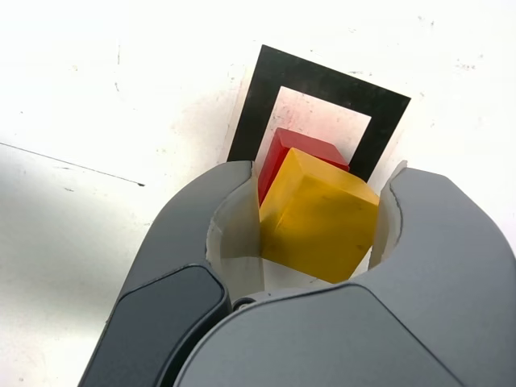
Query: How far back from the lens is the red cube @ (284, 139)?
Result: 18.2 cm
